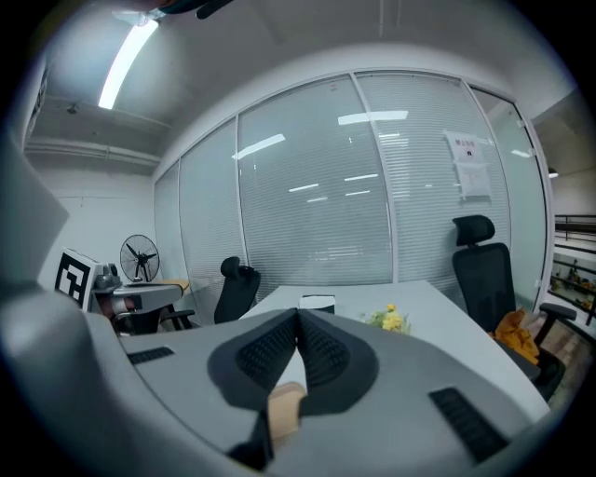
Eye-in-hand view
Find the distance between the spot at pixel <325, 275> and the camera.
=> I'd estimate 0.925 meters.
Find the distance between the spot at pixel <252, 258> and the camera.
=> I'd estimate 1.102 meters.
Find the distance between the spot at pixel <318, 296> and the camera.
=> I'd estimate 0.595 meters.
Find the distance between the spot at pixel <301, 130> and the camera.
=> I'd estimate 0.889 meters.
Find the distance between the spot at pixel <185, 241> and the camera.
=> I'd estimate 1.434 meters.
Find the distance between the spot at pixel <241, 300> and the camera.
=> I'd estimate 0.874 meters.
